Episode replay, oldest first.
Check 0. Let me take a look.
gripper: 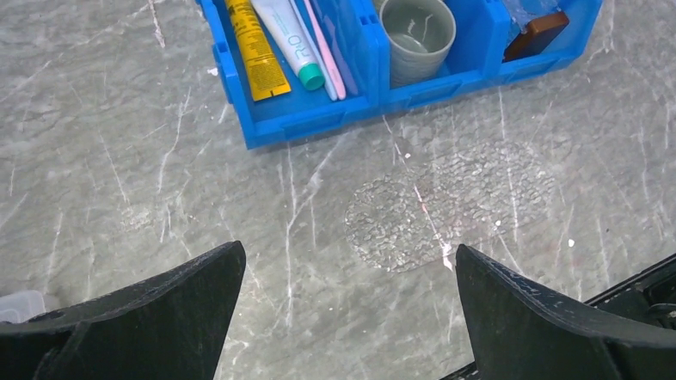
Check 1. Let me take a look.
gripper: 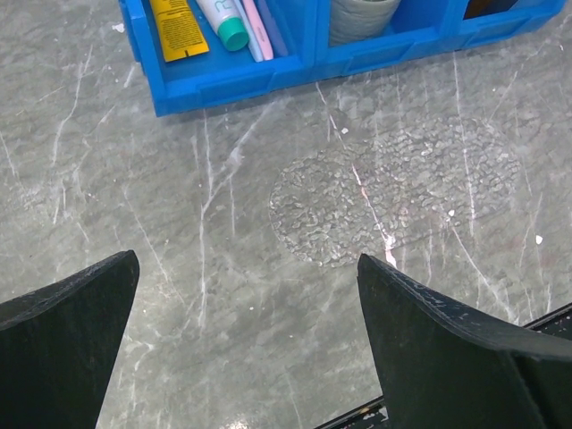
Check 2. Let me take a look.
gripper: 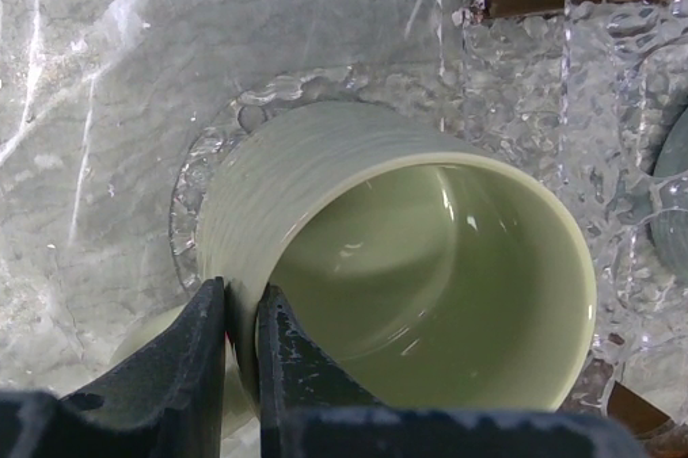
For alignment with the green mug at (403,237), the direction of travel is right.
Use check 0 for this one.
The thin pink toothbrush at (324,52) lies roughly fifteen inches from the fingertips.
